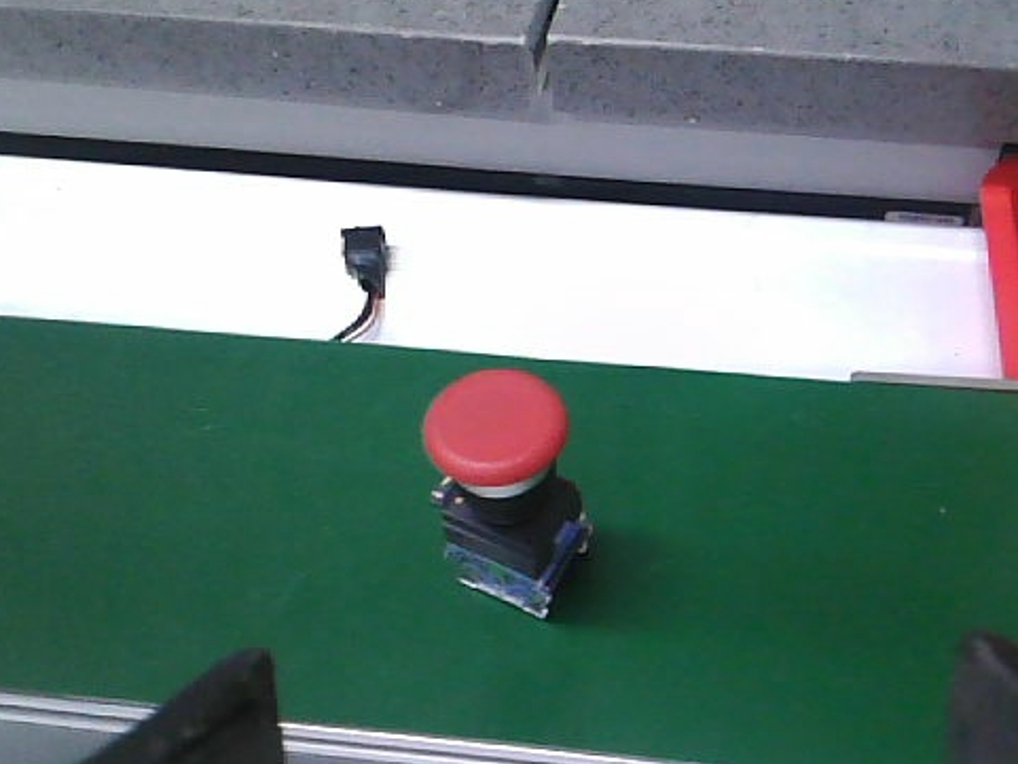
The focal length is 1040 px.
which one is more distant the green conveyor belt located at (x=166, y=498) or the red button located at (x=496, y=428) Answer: the green conveyor belt
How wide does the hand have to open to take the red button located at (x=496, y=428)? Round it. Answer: 4 centimeters
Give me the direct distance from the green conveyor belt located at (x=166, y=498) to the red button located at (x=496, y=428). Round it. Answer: 15 centimeters
